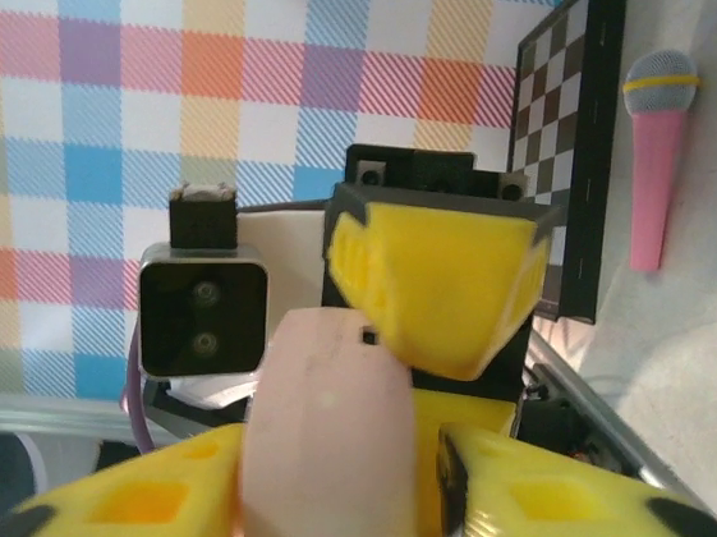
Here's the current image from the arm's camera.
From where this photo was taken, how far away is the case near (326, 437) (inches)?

3.0 inches

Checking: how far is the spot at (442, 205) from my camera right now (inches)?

4.4 inches

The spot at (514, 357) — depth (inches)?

6.3 inches

